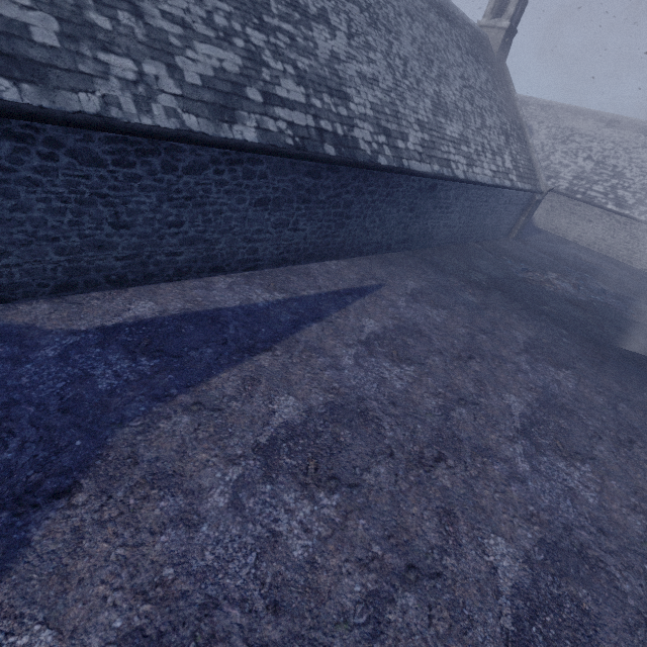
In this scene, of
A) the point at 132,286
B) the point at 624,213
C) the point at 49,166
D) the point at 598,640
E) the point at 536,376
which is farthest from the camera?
the point at 624,213

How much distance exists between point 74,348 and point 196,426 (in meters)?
2.32

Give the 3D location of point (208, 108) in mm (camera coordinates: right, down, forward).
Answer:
(-2019, -3779, 5691)

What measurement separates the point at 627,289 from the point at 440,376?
17.4 metres

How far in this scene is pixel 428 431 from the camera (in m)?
5.31

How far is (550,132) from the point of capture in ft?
92.3

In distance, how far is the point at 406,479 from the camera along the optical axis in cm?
448

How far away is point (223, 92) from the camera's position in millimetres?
5965

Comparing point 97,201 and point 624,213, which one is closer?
point 97,201

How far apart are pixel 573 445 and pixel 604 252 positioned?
2598 centimetres

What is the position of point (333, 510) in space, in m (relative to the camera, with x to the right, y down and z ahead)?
(0.12, 2.24, 3.89)

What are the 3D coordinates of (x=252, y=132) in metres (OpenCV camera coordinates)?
(-1.36, -3.64, 6.18)

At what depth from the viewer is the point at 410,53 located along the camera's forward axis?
11391 mm

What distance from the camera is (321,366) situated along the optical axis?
5930mm

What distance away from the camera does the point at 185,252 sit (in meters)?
6.70

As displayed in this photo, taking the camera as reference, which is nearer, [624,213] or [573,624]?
[573,624]

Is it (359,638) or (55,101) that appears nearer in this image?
(359,638)

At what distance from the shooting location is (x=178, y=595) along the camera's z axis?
9.57ft

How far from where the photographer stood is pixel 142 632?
8.79 feet

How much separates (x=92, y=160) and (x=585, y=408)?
34.0ft

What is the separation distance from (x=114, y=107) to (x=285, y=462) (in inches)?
219

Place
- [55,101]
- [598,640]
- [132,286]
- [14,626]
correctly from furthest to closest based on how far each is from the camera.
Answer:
[132,286], [55,101], [598,640], [14,626]

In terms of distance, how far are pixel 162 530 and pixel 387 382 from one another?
13.4 ft
